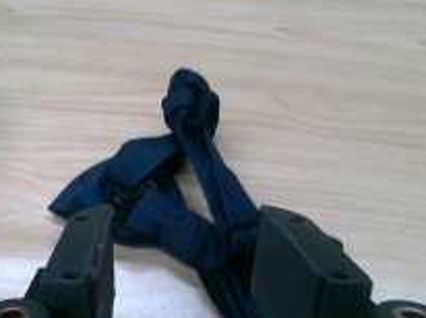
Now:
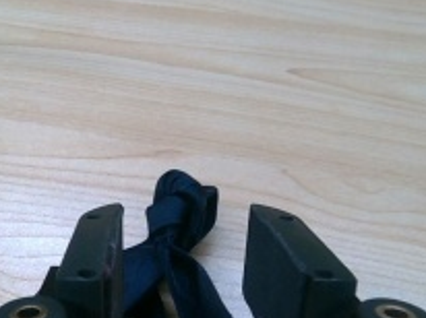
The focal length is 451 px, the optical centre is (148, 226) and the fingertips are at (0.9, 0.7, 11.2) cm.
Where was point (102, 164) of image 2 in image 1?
[121, 98]
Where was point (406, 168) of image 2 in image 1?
[376, 92]
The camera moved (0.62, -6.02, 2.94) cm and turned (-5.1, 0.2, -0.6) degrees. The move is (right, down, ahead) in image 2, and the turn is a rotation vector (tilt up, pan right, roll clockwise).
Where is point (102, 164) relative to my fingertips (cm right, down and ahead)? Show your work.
Same point in image 1: (121, 98)
Lens distortion: small
Without the rotation = (121, 98) rotated by (5.1, -0.2, 0.6) degrees = (120, 53)
Parallax in y = 53 - 164 = -111 px
Pixels from centre = 53 - 226 = -173 px
Depth = (focal length * move down - pixels from centre * move ahead) / parallax = (451 * (-6.02) - (-173) * 2.94) / (-111) = (-2715.02 - (-508.62)) / (-111) = -2206.4 / (-111) = 19.9 cm
Right of the camera = (x - centre x) * depth / focal length = (102 - 148) * 19.9 / 451 = -2.0 cm
Down from the camera = (y - centre y) * depth / focal length = (164 - 226) * 19.9 / 451 = -2.7 cm
Offset = (right, down, depth) - fingertips = (-2.0, -2.7, 19.9) - (0.9, 0.7, 11.2) = (-2.9, -3.4, 8.7) cm
Would the fingertips close on that exact spot? no
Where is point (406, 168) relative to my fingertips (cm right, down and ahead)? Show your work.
Same point in image 1: (376, 92)
Lens distortion: small
Without the rotation = (376, 92) rotated by (5.1, -0.2, 0.6) degrees = (383, 50)
Parallax in y = 50 - 168 = -118 px
Pixels from centre = 50 - 226 = -176 px
Depth = (focal length * move down - pixels from centre * move ahead) / parallax = (451 * (-6.02) - (-176) * 2.94) / (-118) = (-2715.02 - (-517.44)) / (-118) = -2197.58 / (-118) = 18.6 cm
Right of the camera = (x - centre x) * depth / focal length = (406 - 148) * 18.6 / 451 = 10.6 cm
Down from the camera = (y - centre y) * depth / focal length = (168 - 226) * 18.6 / 451 = -2.4 cm
Offset = (right, down, depth) - fingertips = (10.6, -2.4, 18.6) - (0.9, 0.7, 11.2) = (9.7, -3.1, 7.4) cm
Would the fingertips close on that exact spot? no
